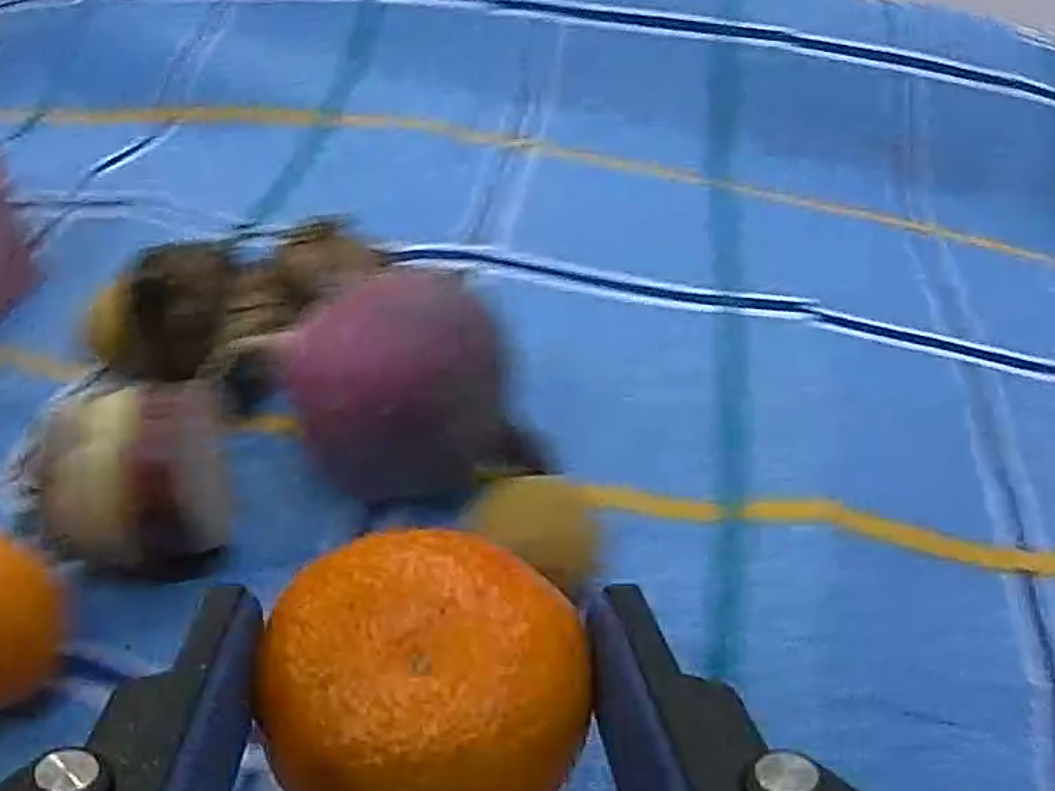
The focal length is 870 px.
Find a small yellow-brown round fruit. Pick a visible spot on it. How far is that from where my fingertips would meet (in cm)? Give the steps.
Where the fingertips would meet: pixel (426, 622), depth ≈ 12.9 cm
Small yellow-brown round fruit: pixel (537, 517), depth ≈ 16.1 cm
Forward = object depth - fingertip depth = 16.1 - 12.9 = 3.2 cm
Right of the fingertips ≈ 2.1 cm
Down from the fingertips ≈ -1.1 cm
Distance = √(forward² + right² + down²) = √(3.2² + 2.1² + (-1.1)²) = 4.0 cm
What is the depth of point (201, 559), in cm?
17.8
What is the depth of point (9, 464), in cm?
20.2
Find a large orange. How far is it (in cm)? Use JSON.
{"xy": [420, 676], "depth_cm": 10.1}
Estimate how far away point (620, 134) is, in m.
0.318
